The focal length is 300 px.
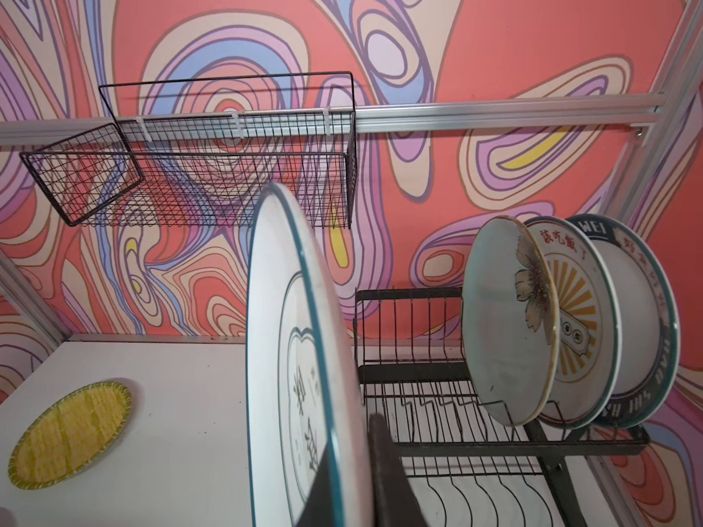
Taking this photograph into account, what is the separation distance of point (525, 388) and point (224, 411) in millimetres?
533

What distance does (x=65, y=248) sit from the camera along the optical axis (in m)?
0.646

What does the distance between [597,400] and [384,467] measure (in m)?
0.258

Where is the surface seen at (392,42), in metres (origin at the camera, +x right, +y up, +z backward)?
(0.057, 0.288, -0.411)

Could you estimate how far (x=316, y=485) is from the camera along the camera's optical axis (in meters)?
0.061

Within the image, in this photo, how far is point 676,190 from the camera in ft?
1.285

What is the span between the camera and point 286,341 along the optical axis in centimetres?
17.7

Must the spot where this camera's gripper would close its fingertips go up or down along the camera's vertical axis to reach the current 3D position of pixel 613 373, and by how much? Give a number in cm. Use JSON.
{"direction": "down", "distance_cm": 2.7}

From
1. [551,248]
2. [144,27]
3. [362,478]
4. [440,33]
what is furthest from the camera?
[144,27]

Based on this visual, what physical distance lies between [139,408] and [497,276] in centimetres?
68.8

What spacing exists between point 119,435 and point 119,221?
381 millimetres

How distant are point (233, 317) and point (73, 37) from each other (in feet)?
1.726

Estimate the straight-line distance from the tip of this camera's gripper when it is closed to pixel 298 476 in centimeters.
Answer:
8.8

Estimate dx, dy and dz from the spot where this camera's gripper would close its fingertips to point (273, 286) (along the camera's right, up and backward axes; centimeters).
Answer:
(-5.6, 3.7, -9.2)

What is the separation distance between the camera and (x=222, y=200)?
56.3 centimetres

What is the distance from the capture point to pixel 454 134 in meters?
0.461

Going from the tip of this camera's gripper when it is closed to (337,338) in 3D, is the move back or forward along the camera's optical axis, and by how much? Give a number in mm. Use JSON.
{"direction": "back", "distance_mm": 26}

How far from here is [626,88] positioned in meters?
0.403

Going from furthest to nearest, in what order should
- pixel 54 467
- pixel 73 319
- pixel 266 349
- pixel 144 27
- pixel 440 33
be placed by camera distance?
pixel 73 319 > pixel 54 467 > pixel 144 27 > pixel 440 33 > pixel 266 349

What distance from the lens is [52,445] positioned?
1.750 feet

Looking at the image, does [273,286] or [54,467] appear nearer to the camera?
[273,286]

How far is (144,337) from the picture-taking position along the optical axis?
0.749m

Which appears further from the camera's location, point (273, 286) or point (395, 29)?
point (395, 29)

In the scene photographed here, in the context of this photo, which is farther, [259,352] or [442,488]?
[442,488]

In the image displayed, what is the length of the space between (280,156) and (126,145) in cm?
23.6

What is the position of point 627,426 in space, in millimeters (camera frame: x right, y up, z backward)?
(241, -133, -252)

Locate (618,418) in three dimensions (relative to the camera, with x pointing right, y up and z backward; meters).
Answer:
(0.242, -0.131, -0.262)
